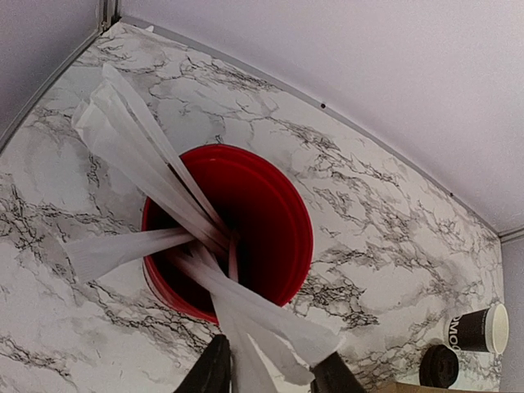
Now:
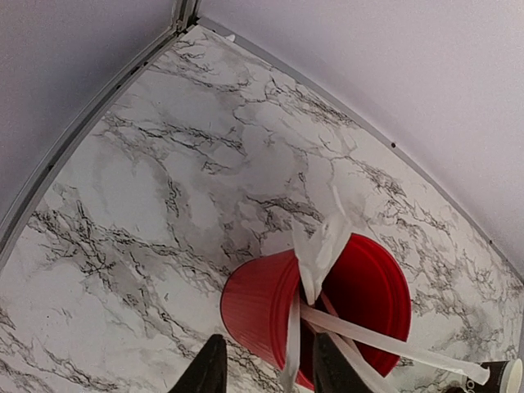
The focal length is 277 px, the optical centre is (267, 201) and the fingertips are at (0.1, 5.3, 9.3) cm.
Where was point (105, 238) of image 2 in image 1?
[35, 214]
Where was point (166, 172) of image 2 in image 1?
[87, 148]
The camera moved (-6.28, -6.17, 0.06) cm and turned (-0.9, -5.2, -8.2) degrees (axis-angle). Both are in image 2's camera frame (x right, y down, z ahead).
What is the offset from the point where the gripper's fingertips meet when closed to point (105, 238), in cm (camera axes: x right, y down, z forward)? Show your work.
Same point in image 1: (35, 214)
Lens distortion: too large to triangulate
Depth: about 24.6 cm
Right of the camera: about -16.4 cm
Down from the camera: about 3.7 cm
From the fingertips = (right, down, depth) - fingertips = (-16.4, 3.7, 24.6) - (0.1, 5.3, 9.3) = (-16.5, -1.6, 15.3) cm
Would the fingertips close on that exact spot? no
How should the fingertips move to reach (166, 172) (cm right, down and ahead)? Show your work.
Same point in image 1: (87, 148)
Lens distortion: too large to triangulate
Depth: about 29.0 cm
Right of the camera: about -11.1 cm
Down from the camera: about -3.2 cm
From the fingertips = (right, down, depth) - fingertips = (-11.1, -3.2, 29.0) - (0.1, 5.3, 9.3) = (-11.2, -8.5, 19.7) cm
Would the fingertips close on that exact spot? no
